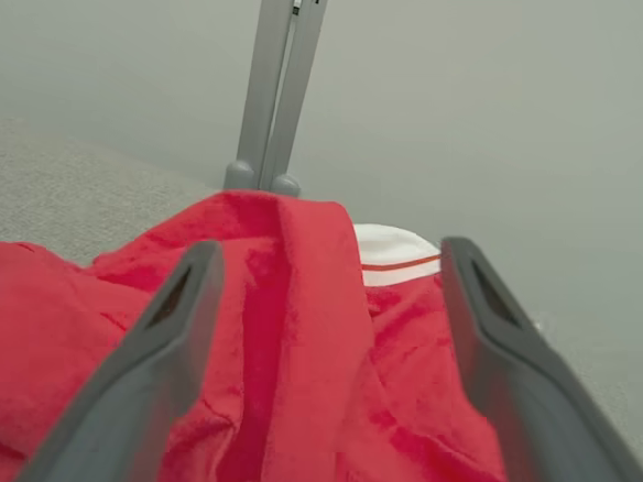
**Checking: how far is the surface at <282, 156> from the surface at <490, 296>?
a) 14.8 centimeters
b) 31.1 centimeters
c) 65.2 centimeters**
c

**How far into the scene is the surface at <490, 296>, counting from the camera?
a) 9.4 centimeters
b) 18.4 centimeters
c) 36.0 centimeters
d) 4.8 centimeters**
a

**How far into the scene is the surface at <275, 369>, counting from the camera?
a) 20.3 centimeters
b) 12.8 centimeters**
a

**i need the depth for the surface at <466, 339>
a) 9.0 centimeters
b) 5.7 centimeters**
a

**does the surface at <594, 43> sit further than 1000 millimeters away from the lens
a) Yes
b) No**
b

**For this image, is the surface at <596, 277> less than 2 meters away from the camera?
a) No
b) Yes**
b

